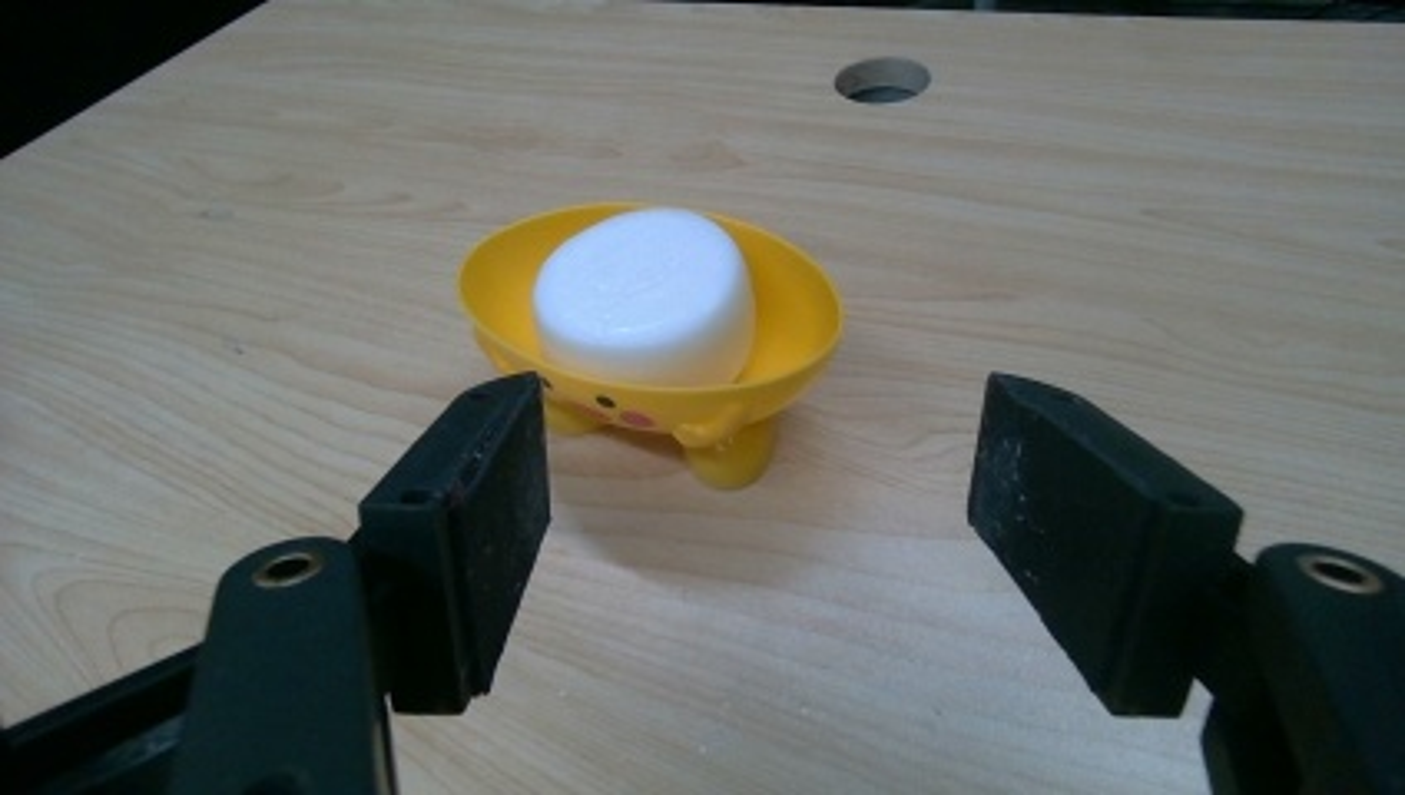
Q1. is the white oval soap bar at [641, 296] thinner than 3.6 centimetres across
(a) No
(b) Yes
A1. a

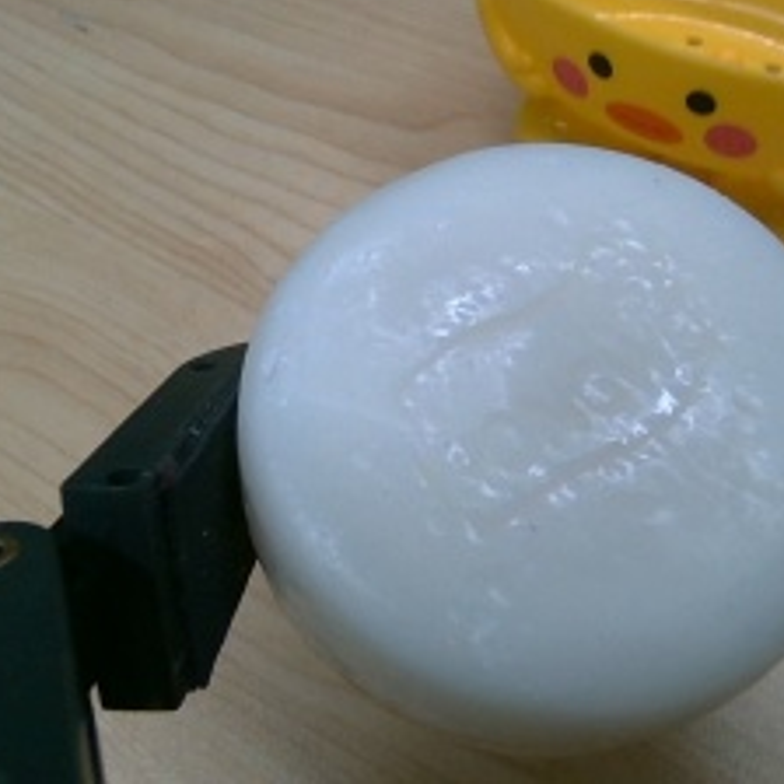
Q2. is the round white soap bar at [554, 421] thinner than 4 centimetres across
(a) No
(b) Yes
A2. a

